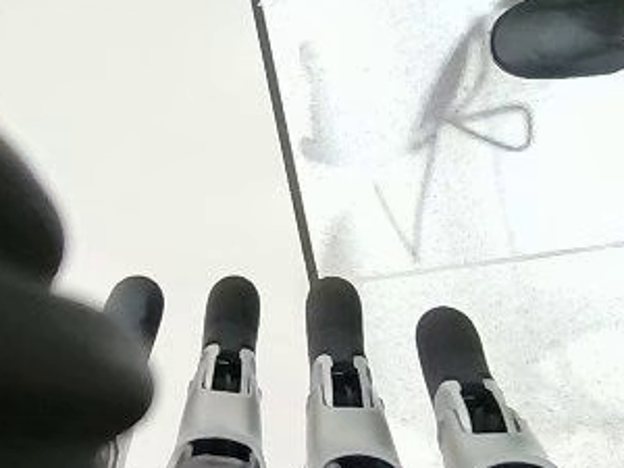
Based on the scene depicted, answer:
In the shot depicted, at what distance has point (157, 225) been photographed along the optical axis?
0.333 m

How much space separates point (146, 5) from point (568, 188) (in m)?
0.371

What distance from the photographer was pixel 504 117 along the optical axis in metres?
0.556

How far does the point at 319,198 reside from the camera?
0.598 m

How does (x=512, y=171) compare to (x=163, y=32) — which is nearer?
(x=163, y=32)

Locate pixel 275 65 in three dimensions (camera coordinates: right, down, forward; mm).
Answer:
(-36, -157, 597)

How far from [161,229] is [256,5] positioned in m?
0.308

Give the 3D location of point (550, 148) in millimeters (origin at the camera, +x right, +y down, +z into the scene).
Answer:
(192, -68, 550)

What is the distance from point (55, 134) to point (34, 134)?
0.013 m

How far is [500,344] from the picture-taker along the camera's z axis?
0.578 m

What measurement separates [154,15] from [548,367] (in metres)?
0.436

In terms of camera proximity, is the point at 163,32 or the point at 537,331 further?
the point at 537,331

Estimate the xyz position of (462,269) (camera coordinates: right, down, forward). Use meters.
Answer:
(0.132, 0.033, 0.577)

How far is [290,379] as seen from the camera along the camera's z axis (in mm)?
463

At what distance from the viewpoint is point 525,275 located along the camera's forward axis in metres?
0.566

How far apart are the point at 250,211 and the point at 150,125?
4.85 inches

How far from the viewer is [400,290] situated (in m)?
0.592

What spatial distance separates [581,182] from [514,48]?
121 millimetres

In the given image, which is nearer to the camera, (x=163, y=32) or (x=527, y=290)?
(x=163, y=32)

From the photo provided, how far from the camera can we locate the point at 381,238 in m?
0.590

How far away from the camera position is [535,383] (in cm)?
57.4
